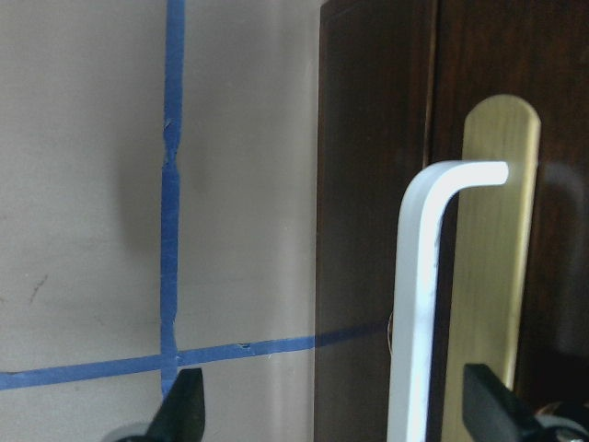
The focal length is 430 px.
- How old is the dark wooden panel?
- I can't tell its age from the photo.
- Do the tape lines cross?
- Yes, two strips of tape cross near the lower left.
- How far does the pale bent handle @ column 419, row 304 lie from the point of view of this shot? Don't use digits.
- Five inches.
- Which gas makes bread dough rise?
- Carbon dioxide, released by yeast, makes bread dough rise.
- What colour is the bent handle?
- The bent handle is white.
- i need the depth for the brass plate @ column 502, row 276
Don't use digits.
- Six inches.
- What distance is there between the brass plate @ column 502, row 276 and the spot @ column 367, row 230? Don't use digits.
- Four inches.
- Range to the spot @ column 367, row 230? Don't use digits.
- Nine inches.
